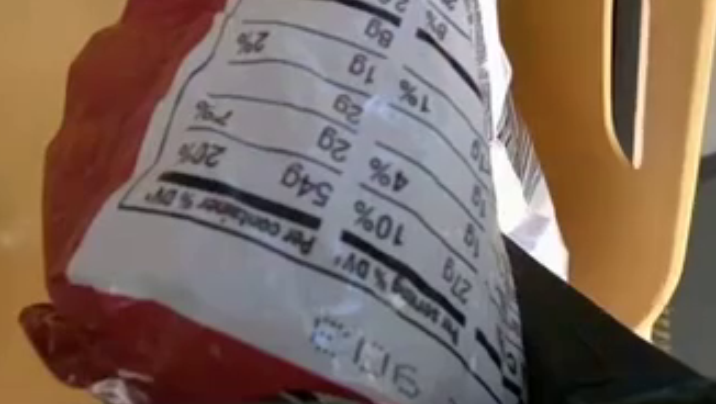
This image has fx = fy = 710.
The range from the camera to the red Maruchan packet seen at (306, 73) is 2.7 in.
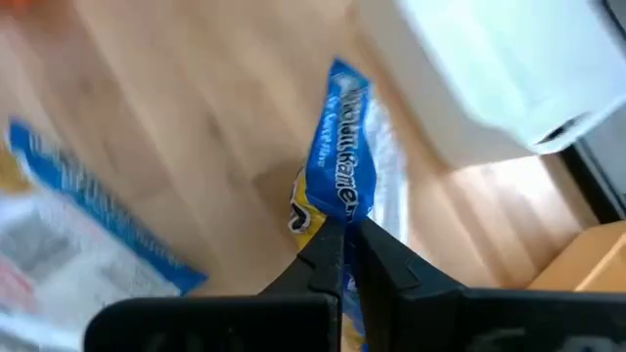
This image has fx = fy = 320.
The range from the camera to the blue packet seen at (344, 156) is 4.3 in.
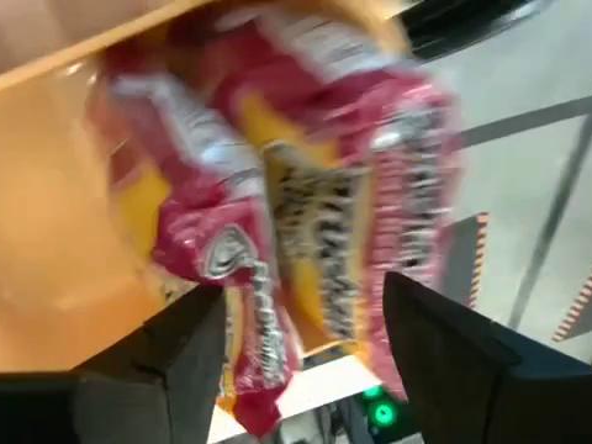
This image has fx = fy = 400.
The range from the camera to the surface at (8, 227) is 6.9 in.
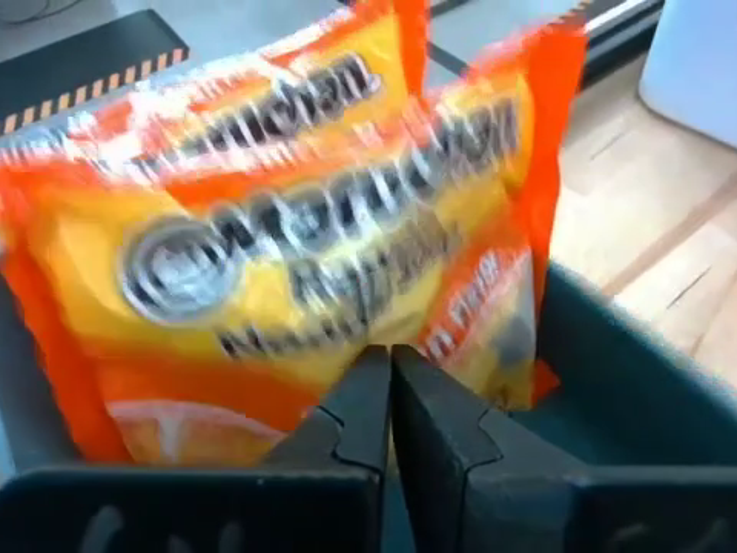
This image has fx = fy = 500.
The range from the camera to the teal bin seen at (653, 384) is 5.4 in.
